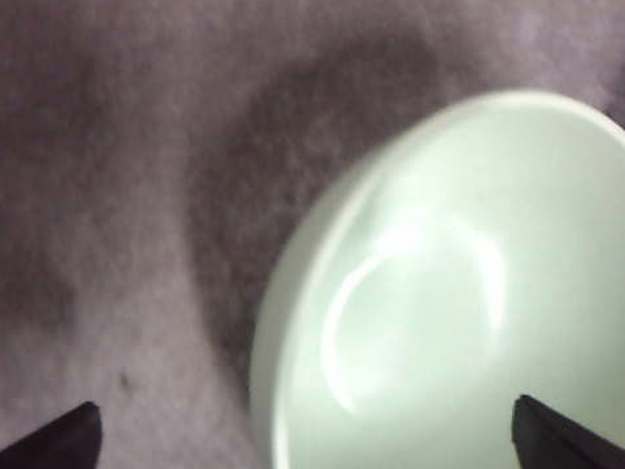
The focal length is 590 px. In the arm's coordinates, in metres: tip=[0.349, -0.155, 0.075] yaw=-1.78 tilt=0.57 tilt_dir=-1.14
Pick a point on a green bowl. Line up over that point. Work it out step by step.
Green bowl: pixel (496, 258)
Where the gripper would land: (230, 373)
Error right in the image ≈ 0.090 m
Error up in the image ≈ 0.032 m
Image right, in the arm's axes = (cos(yaw), sin(yaw)) = (cos(-1.78), sin(-1.78)) = (-0.208, -0.978)
Image up, in the arm's axes = (-sin(yaw), cos(yaw)) = (0.978, -0.208)
Move = error right * image right + error up * image up = 0.090 * (-0.208, -0.978) + 0.032 * (0.978, -0.208) = (0.013, -0.095) m
Target = tip + move = (0.349, -0.155) + (0.013, -0.095) = (0.362, -0.250) m
Distance to move = sqrt(0.013^2 + (-0.095)^2) = 0.096 m
Lined up already (within 0.02 m)? 0.096 >= 0.02, so no
